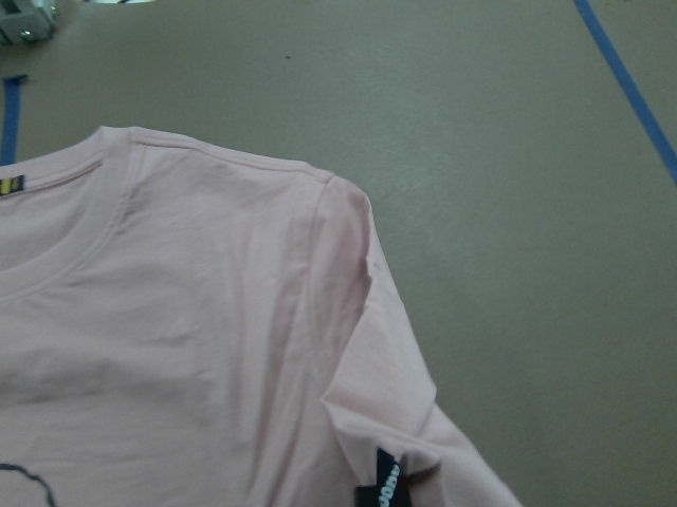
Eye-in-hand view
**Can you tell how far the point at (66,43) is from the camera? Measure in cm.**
34.4 centimetres

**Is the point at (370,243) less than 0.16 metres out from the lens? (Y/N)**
N

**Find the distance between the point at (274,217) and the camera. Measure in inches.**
11.2 inches

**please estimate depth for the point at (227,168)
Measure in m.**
0.299 metres

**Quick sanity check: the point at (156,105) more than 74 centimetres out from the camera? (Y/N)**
N

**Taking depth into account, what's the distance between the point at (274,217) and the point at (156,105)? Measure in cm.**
11.8 centimetres

